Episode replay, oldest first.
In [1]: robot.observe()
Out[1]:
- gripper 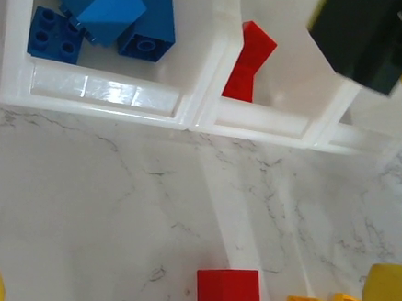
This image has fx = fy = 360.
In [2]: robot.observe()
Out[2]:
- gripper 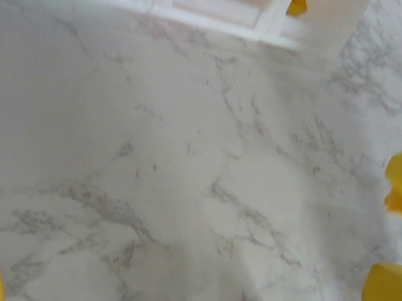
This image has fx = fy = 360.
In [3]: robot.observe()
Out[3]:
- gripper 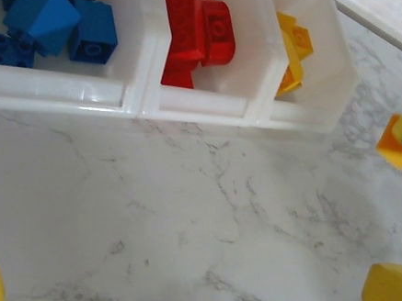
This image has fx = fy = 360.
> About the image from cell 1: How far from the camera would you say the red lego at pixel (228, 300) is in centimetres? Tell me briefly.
Depth: 23.1 cm.
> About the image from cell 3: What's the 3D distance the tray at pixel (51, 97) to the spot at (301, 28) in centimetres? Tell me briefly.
Roughly 30.7 cm in a straight line.
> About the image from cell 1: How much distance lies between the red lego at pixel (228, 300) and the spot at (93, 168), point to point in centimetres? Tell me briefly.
Just about 12.5 cm.
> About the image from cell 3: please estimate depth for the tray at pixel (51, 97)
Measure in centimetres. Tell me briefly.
Looks like 24.7 cm.
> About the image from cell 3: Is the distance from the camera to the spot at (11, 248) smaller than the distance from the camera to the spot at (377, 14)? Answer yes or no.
yes
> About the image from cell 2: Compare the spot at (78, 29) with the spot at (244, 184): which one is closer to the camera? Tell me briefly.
The spot at (78, 29) sits closer.
